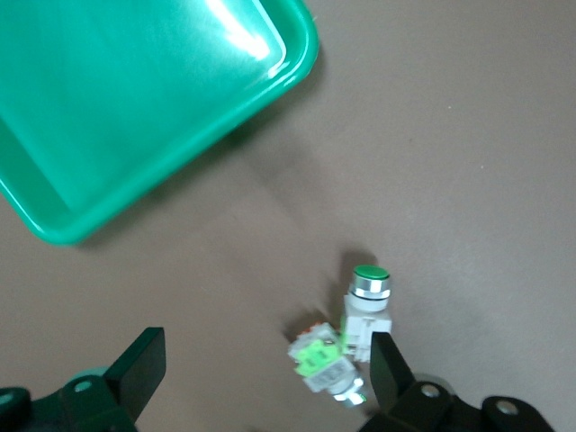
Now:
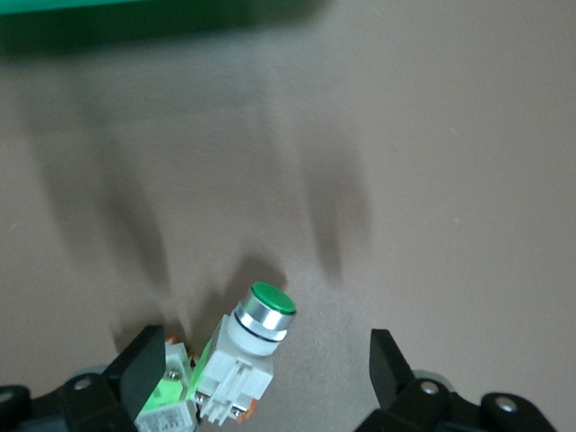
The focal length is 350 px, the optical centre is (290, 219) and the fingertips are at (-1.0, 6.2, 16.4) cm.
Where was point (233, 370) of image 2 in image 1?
[364, 325]
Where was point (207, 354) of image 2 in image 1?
[344, 321]
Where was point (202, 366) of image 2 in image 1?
[343, 329]
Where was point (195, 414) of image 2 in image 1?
[351, 361]
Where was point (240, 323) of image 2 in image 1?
[356, 295]
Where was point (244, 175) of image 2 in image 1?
[319, 203]
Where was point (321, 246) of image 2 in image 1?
[389, 225]
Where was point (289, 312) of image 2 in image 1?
[385, 277]
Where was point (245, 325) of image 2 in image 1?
[359, 295]
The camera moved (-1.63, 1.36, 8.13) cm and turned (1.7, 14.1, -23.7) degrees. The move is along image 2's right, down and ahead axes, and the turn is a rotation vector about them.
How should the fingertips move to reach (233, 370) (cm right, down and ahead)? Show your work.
In image 1: (364, 325)
Lens distortion: small
Without the rotation = (364, 325) rotated by (-1.7, -14.1, 23.7) degrees = (229, 339)
Parallax in y = 339 - 370 = -31 px
Pixels from centre = 339 - 219 = 120 px
Depth = (focal length * move down - pixels from centre * move ahead) / parallax = (350 * 1.36 - 120 * 8.13) / (-31) = (476 - 975.6) / (-31) = -499.6 / (-31) = 16.1 cm
Right of the camera = (x - centre x) * depth / focal length = (233 - 290) * 16.1 / 350 = -2.6 cm
Down from the camera = (y - centre y) * depth / focal length = (370 - 219) * 16.1 / 350 = 6.9 cm
From the fingertips = (right, down, depth) - fingertips = (-2.6, 6.9, 16.1) - (-1.0, 6.2, 16.4) = (-1.6, 0.7, -0.3) cm
Between the fingers? yes
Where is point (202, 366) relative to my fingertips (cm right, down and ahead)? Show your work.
In image 1: (343, 329)
Lens distortion: small
Without the rotation = (343, 329) rotated by (-1.7, -14.1, 23.7) degrees = (207, 336)
Parallax in y = 336 - 366 = -30 px
Pixels from centre = 336 - 219 = 117 px
Depth = (focal length * move down - pixels from centre * move ahead) / parallax = (350 * 1.36 - 117 * 8.13) / (-30) = (476 - 951.21) / (-30) = -475.21 / (-30) = 15.8 cm
Right of the camera = (x - centre x) * depth / focal length = (202 - 290) * 15.8 / 350 = -4.0 cm
Down from the camera = (y - centre y) * depth / focal length = (366 - 219) * 15.8 / 350 = 6.6 cm
From the fingertips = (right, down, depth) - fingertips = (-4.0, 6.6, 15.8) - (-1.0, 6.2, 16.4) = (-3.0, 0.4, -0.6) cm
Between the fingers? maybe
